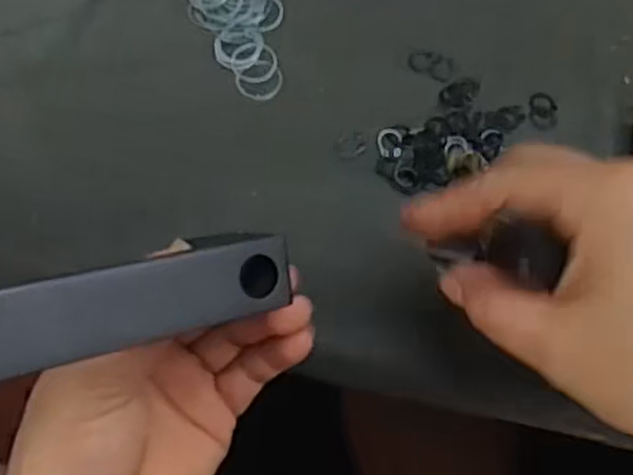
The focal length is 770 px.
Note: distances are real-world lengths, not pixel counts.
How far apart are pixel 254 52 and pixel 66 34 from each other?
0.095m

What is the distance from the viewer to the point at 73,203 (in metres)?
0.355

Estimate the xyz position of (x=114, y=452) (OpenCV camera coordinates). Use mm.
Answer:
(-66, 70, 253)

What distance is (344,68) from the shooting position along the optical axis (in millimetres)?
381

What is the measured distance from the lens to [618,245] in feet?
0.695

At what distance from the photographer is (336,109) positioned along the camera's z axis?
1.222 ft

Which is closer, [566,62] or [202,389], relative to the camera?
[202,389]

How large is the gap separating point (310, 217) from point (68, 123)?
0.416ft

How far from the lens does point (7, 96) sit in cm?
37.3

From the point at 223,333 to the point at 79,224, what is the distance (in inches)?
3.97

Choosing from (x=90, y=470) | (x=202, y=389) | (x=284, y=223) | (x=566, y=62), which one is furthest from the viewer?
(x=566, y=62)

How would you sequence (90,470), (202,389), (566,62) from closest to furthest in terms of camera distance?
(90,470) < (202,389) < (566,62)

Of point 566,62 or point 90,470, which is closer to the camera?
point 90,470

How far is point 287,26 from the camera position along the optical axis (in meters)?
0.390

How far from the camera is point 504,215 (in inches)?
9.30

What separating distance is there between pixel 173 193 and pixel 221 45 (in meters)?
0.083

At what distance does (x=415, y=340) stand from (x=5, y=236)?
189mm

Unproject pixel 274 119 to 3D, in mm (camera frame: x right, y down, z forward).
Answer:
(-20, -57, 370)

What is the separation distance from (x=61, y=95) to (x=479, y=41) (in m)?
0.211

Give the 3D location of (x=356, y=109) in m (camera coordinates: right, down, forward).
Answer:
(0.020, -0.062, 0.373)

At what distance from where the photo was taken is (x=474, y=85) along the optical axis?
1.239 ft

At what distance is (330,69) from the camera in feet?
1.251

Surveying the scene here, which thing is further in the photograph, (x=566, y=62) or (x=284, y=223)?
(x=566, y=62)
